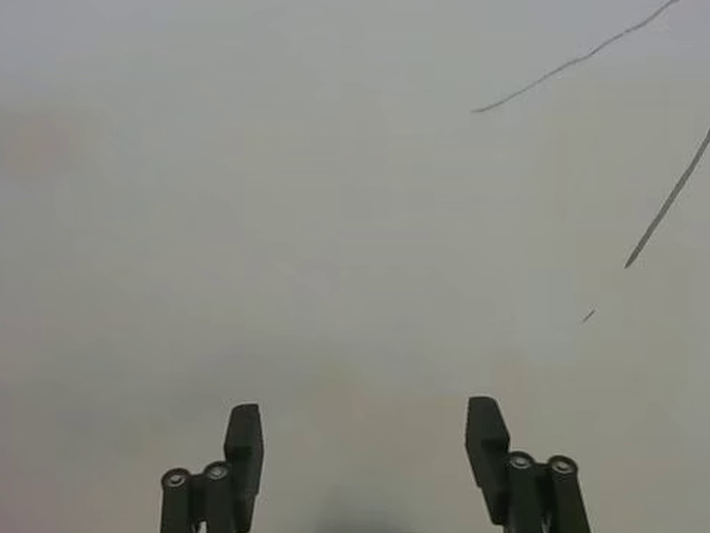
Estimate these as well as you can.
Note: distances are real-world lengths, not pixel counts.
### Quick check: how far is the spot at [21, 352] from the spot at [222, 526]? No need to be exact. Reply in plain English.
I'd say 0.19 m.

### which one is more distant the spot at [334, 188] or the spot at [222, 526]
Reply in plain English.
That's the spot at [334, 188].

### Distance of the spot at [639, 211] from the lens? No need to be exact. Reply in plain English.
That's 0.23 m.

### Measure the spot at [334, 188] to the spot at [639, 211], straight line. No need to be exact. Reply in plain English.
My estimate is 0.12 m.

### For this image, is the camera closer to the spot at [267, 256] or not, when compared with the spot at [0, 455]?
yes

